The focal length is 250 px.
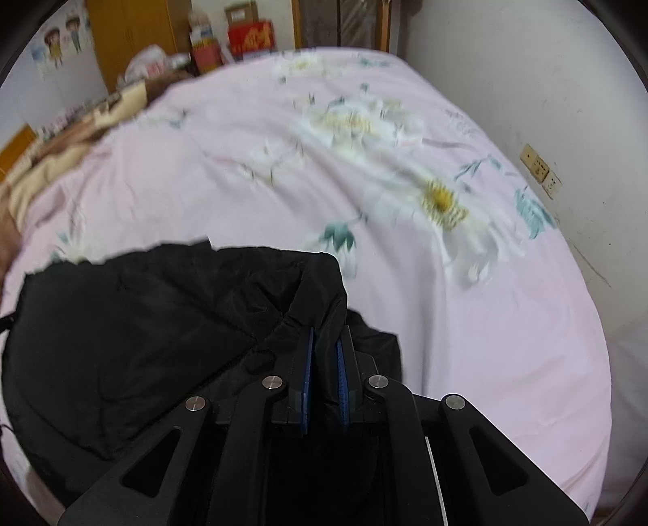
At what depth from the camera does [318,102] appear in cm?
37.2

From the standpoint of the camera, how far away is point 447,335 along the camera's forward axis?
162 mm

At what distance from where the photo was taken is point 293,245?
0.757 feet

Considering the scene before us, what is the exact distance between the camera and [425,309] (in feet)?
0.572

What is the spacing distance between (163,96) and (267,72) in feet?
1.424

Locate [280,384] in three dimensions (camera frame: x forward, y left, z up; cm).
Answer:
(7.4, 1.4, -3.6)

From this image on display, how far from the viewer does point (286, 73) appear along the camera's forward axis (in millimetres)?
535

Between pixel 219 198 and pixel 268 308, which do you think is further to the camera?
pixel 219 198

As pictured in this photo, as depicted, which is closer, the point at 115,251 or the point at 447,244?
the point at 447,244

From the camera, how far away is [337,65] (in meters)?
0.521

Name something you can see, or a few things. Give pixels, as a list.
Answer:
- wardrobe (129, 36)
- wall (546, 81)

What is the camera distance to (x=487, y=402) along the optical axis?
0.440 feet

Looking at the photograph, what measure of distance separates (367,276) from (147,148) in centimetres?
50.4

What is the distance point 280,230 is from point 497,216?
0.697 ft

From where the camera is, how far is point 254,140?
0.330 m

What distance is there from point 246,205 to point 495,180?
0.917 ft

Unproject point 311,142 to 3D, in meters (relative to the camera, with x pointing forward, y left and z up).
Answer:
(0.293, 0.015, 0.168)

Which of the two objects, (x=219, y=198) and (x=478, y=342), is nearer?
(x=478, y=342)
